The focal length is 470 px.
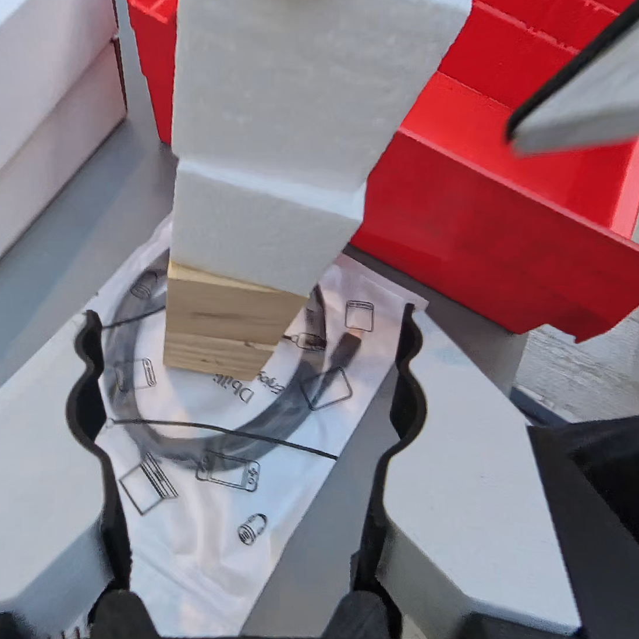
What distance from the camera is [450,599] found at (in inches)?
2.46

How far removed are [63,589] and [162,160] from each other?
28.9cm

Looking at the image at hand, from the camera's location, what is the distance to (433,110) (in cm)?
37.9

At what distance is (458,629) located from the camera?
6.3 cm

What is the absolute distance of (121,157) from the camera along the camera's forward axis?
29.5 cm

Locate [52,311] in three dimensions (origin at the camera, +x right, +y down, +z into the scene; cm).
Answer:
(-15.0, -0.4, 24.2)

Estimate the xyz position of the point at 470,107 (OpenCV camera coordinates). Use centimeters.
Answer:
(10.9, -15.9, 39.0)

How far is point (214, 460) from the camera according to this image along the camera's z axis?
22.7 cm

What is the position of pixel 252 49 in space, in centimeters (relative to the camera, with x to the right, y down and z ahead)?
(-1.4, -5.0, 9.0)

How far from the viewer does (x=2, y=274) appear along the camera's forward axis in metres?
0.242

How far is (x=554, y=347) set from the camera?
1.243m

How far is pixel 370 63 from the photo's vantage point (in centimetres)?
9.4

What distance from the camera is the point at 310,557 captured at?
0.224m

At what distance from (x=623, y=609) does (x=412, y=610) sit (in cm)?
2.6
